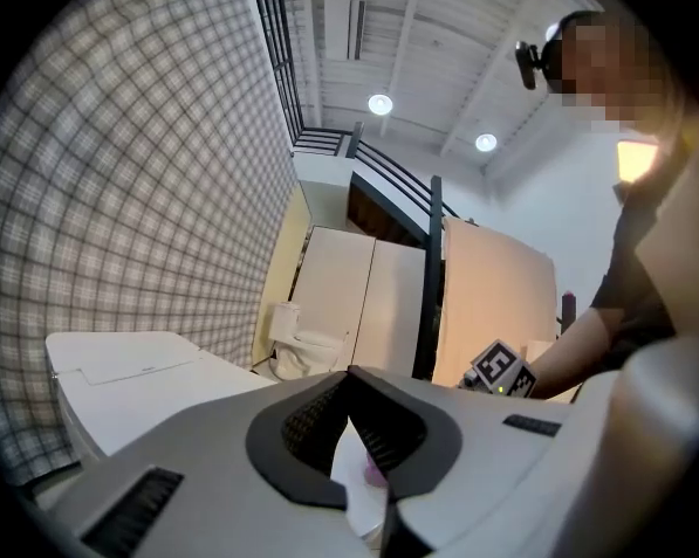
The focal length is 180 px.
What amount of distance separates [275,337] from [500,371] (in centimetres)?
150.6

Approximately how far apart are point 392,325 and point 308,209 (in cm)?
173.8

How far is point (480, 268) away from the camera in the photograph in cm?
152.3

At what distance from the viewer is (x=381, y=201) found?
2648mm

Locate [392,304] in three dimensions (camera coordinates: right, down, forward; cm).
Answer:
(53.4, 31.6, 212.8)

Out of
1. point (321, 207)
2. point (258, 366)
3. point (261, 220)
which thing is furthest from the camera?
point (321, 207)

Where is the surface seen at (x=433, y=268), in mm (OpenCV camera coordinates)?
(1154, -149, 2299)

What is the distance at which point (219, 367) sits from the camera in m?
0.36

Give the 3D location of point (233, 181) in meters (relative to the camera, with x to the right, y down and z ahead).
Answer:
(-0.564, -0.483, 0.714)

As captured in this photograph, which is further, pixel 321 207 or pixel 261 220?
pixel 321 207

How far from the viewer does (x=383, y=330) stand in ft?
6.69

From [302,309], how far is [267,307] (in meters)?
0.61

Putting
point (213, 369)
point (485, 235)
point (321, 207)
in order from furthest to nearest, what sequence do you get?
point (321, 207) → point (485, 235) → point (213, 369)

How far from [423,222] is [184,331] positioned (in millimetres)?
2985

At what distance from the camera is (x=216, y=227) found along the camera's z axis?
687mm

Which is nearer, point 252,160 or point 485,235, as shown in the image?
point 252,160

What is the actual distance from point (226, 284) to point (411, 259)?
2120mm

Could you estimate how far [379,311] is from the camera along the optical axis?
2.10 m

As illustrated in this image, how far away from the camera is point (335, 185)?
8.097 ft

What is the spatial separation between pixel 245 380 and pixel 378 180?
3.10 metres

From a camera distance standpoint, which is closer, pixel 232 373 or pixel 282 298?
pixel 232 373

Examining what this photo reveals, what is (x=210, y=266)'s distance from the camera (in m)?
0.70

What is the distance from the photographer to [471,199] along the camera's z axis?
3859 mm
